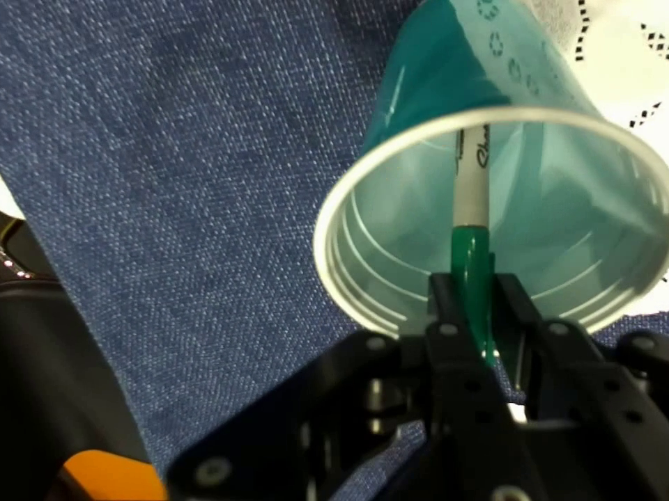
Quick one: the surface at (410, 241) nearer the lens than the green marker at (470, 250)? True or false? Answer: False.
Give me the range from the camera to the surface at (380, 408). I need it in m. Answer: I'd say 0.12 m.
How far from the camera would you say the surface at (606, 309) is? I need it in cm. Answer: 16 cm, roughly.
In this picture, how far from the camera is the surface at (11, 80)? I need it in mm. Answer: Maybe 275 mm.
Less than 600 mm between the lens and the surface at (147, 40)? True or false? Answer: True.
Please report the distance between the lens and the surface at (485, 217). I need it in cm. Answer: Depth: 16 cm.
